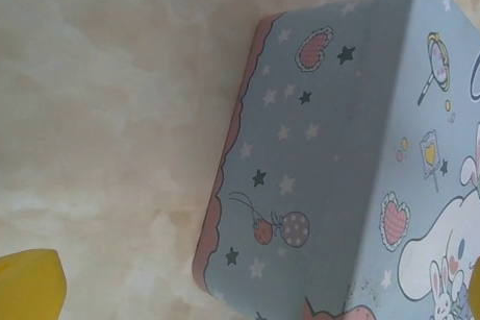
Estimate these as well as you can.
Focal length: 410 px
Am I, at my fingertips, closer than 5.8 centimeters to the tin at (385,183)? Yes
